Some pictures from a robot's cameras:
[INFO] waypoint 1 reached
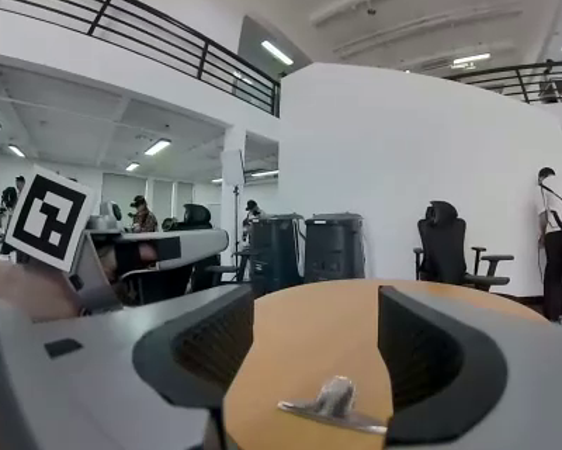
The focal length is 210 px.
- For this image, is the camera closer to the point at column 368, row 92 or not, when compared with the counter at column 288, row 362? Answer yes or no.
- No.
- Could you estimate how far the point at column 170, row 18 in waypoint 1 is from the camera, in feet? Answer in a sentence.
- Seen from the camera, the point at column 170, row 18 in waypoint 1 lies at a depth of 6.5 feet.
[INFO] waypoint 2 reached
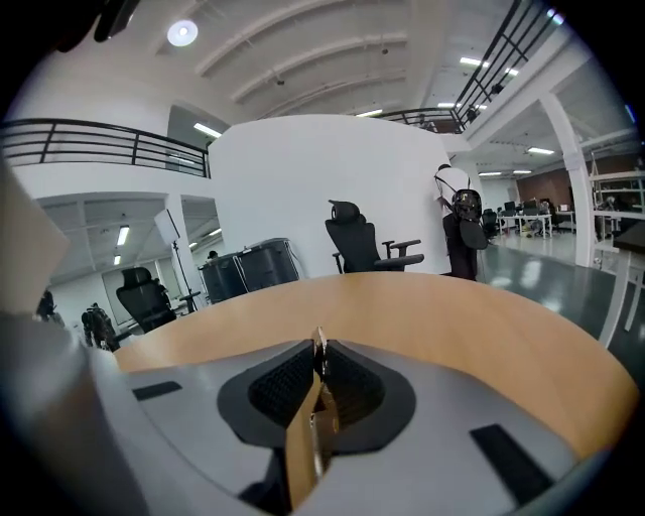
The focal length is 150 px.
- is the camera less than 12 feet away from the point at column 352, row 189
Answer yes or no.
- Yes.
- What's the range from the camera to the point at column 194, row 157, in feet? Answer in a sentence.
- From where the picture was taken, the point at column 194, row 157 is about 7.3 feet away.
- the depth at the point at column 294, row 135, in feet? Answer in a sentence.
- The distance from the camera to the point at column 294, row 135 is 6.4 feet.
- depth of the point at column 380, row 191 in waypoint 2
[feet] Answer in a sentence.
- From where the picture was taken, the point at column 380, row 191 in waypoint 2 is about 6.1 feet away.
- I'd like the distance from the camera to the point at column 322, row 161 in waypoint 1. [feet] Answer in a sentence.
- The point at column 322, row 161 in waypoint 1 lies at roughly 9.6 feet from the camera.
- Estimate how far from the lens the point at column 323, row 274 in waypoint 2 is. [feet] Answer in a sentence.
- The z-distance from the camera to the point at column 323, row 274 in waypoint 2 is 7.5 feet.
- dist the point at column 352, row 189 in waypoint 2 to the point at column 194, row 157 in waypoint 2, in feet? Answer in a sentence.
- The actual distance between the point at column 352, row 189 in waypoint 2 and the point at column 194, row 157 in waypoint 2 is close to 10.8 feet.
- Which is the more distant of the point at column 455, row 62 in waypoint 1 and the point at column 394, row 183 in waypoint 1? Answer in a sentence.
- Out of the point at column 455, row 62 in waypoint 1 and the point at column 394, row 183 in waypoint 1, the one further from the camera is the point at column 455, row 62 in waypoint 1.
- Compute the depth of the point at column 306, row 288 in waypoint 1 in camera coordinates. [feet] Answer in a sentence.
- The range from the camera to the point at column 306, row 288 in waypoint 1 is 3.2 feet.
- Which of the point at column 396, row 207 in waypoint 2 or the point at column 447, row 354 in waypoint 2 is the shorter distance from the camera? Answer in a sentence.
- Between the point at column 396, row 207 in waypoint 2 and the point at column 447, row 354 in waypoint 2, the one closer to the camera is the point at column 447, row 354 in waypoint 2.
